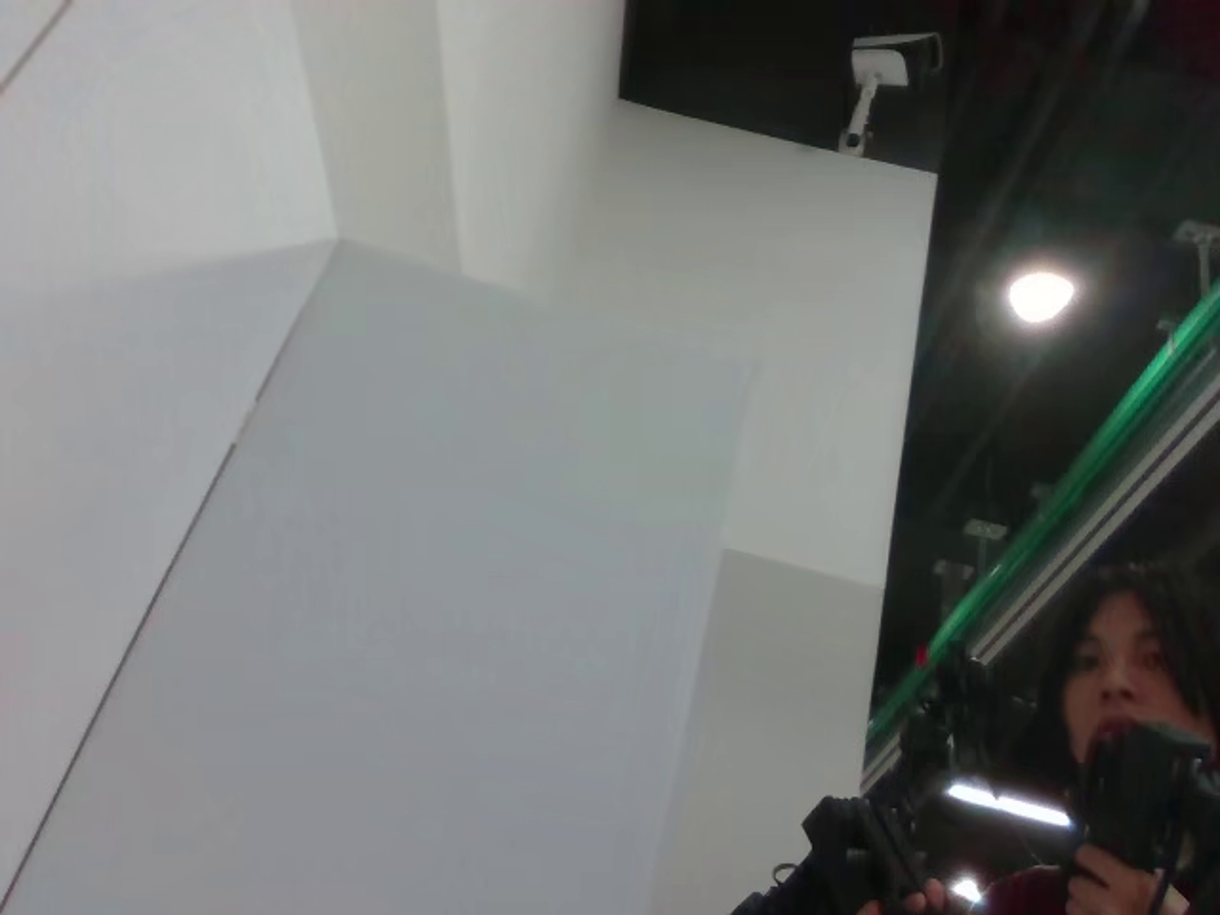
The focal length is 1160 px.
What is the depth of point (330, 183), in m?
1.02
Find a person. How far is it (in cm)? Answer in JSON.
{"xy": [1125, 670], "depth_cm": 109.3}
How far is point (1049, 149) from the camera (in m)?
3.58
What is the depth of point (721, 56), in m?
2.73
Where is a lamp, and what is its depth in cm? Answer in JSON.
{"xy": [1037, 296], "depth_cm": 377.6}
